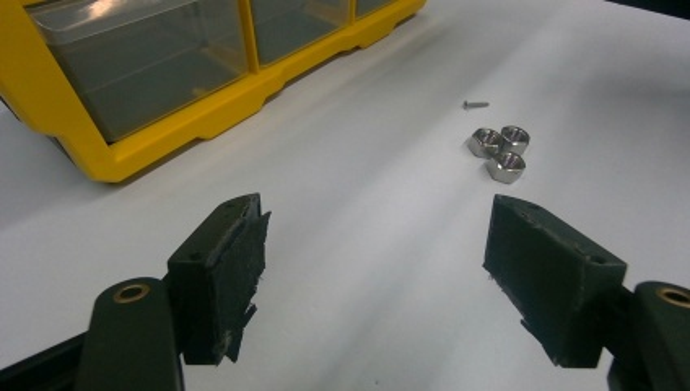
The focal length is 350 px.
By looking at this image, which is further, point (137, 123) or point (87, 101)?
point (137, 123)

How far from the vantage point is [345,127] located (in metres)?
0.279

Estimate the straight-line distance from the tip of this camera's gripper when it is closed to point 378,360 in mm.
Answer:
90

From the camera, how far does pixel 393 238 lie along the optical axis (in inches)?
8.43

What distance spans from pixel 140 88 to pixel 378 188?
0.161m

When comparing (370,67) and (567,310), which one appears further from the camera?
(370,67)

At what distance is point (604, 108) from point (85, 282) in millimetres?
412

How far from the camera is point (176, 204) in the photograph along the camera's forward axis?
0.223 metres

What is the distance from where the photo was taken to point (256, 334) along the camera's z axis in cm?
17.4

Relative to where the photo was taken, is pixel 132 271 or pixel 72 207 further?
pixel 72 207

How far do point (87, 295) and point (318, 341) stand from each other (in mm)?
123

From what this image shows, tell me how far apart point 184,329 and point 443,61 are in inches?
13.90

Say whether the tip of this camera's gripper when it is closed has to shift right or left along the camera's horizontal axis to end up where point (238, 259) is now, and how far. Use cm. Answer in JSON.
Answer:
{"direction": "left", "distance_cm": 3.4}

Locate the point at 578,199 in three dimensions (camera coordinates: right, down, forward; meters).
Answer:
(0.161, 0.002, 0.242)

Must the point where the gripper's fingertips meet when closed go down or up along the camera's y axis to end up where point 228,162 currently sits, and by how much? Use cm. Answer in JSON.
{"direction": "up", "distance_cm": 3.1}

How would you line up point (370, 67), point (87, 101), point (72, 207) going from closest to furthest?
point (87, 101), point (72, 207), point (370, 67)

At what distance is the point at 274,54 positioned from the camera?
28.5cm

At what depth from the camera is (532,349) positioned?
17.5 cm

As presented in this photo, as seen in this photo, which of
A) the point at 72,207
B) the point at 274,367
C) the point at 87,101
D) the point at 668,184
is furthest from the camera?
the point at 668,184

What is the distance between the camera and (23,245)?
7.85 inches

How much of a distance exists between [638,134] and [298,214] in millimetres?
290

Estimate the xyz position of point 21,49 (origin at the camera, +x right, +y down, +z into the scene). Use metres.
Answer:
(-0.140, -0.063, 0.152)

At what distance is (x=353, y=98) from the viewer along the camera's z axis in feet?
1.000

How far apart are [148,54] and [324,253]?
0.513 ft

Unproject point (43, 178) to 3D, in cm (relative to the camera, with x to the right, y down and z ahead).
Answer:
(-19.9, -1.2, 23.1)

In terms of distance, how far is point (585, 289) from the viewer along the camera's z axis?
6.8 cm

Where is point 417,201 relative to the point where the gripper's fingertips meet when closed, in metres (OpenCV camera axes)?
(0.038, -0.004, 0.120)
